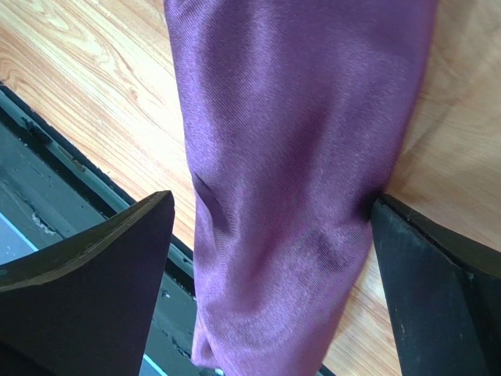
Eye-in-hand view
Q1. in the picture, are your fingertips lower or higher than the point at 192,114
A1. lower

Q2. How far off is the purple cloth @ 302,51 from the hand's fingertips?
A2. 57 mm

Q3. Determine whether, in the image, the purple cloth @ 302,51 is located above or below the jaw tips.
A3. above

